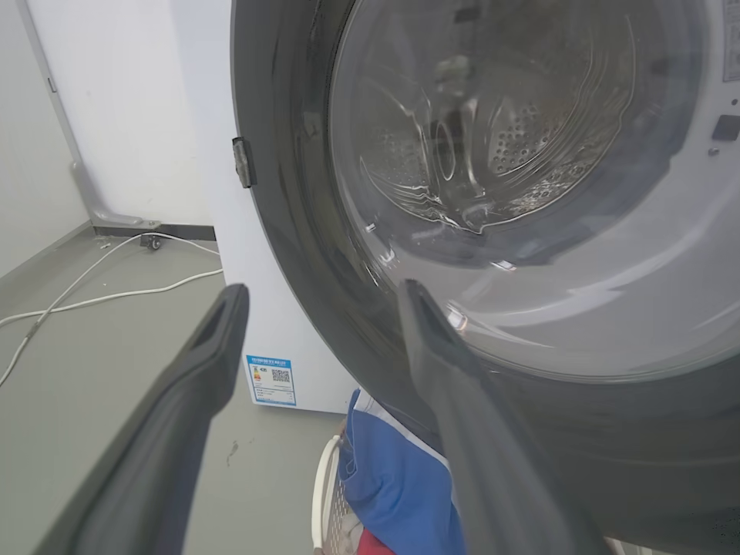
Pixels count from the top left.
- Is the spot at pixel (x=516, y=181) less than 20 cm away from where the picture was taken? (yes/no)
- No.
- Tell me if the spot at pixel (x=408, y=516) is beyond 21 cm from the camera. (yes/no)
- Yes.
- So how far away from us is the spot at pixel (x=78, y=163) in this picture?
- Looking through the camera, the spot at pixel (x=78, y=163) is about 99.7 cm away.
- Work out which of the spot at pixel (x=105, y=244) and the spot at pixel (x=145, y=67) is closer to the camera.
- Of the spot at pixel (x=105, y=244) and the spot at pixel (x=145, y=67), the camera is closer to the spot at pixel (x=145, y=67).
